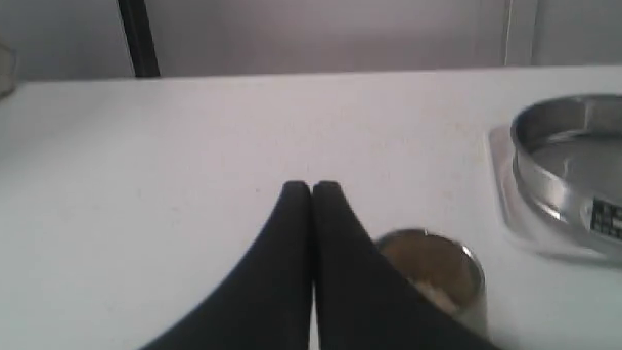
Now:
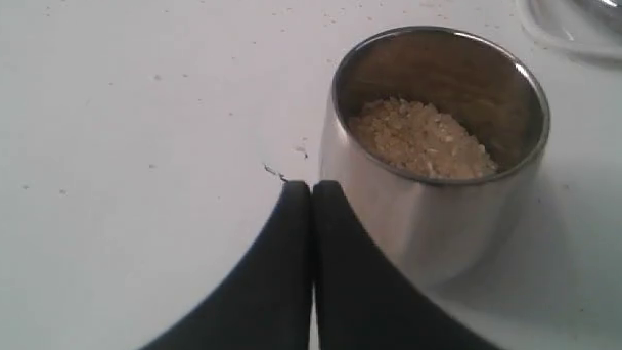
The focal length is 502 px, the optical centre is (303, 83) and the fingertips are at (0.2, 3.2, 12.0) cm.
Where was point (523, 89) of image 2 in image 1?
[468, 264]
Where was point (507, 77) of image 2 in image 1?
[463, 256]
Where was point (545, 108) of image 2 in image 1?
[481, 274]
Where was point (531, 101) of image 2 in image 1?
[475, 270]
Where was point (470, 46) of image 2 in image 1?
[438, 241]
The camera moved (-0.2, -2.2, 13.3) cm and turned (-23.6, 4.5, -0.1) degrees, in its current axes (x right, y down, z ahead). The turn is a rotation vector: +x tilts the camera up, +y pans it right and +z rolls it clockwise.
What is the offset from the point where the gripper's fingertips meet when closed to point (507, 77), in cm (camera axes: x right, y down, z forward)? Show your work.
In image 1: (463, 256)
Lens distortion: small
Without the rotation = (463, 256) rotated by (23.6, -4.5, 0.1) degrees = (413, 42)
Disparity in x = 413 - 507 = -94 px
Pixels from centre = 413 - 303 = 110 px
Depth = (focal length · move right - pixels from centre · move ahead) / disparity = (502 · (-0.2) - 110 · 13.3) / (-94) = (-100.4 - 1463) / (-94) = -1563.4 / (-94) = 16.6 cm
Right of the camera = (x - centre x) · depth / focal length = (507 - 303) · 16.6 / 502 = 6.7 cm
Down from the camera = (y - centre y) · depth / focal length = (77 - 83) · 16.6 / 502 = -0.2 cm
From the fingertips = (right, down, depth) - fingertips = (6.7, -0.2, 16.6) - (0.2, 3.2, 12.0) = (6.5, -3.4, 4.6) cm
Between the fingers? no
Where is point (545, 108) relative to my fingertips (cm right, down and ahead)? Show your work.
In image 1: (481, 274)
Lens distortion: small
Without the rotation = (481, 274) rotated by (23.6, -4.5, 0.1) degrees = (427, 57)
Disparity in x = 427 - 545 = -118 px
Pixels from centre = 427 - 303 = 124 px
Depth = (focal length · move right - pixels from centre · move ahead) / disparity = (502 · (-0.2) - 124 · 13.3) / (-118) = (-100.4 - 1649.2) / (-118) = -1749.6 / (-118) = 14.8 cm
Right of the camera = (x - centre x) · depth / focal length = (545 - 303) · 14.8 / 502 = 7.1 cm
Down from the camera = (y - centre y) · depth / focal length = (108 - 83) · 14.8 / 502 = 0.7 cm
From the fingertips = (right, down, depth) - fingertips = (7.1, 0.7, 14.8) - (0.2, 3.2, 12.0) = (6.9, -2.5, 2.8) cm
Between the fingers? no
